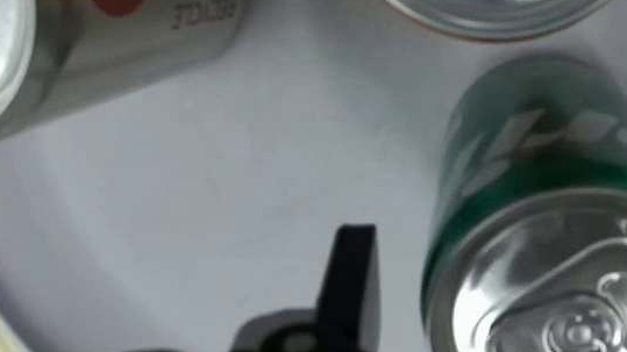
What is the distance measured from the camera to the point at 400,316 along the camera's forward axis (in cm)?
26.4

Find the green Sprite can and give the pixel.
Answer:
[578,331]

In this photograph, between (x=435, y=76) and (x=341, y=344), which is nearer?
(x=341, y=344)

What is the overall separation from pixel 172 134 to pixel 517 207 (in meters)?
0.14

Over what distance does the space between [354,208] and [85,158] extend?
83 millimetres

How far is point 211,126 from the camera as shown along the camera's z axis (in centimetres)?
25.9

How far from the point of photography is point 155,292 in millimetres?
279

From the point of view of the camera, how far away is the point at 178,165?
26.5cm

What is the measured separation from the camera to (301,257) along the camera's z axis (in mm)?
265

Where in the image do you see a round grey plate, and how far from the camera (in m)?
[196, 145], 0.262 m

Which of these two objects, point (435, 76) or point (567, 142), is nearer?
point (567, 142)

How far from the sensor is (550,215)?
0.14m

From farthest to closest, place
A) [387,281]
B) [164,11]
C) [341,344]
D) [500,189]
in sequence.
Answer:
[387,281]
[164,11]
[500,189]
[341,344]

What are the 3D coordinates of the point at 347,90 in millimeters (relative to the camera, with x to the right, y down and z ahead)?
(10, -25, 247)

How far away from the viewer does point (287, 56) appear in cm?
24.8

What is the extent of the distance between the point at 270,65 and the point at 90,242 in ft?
0.27

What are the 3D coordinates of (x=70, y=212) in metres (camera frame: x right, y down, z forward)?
(-0.073, 0.011, 0.276)

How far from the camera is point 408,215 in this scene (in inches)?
10.00

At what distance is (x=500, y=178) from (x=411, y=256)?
0.11 meters
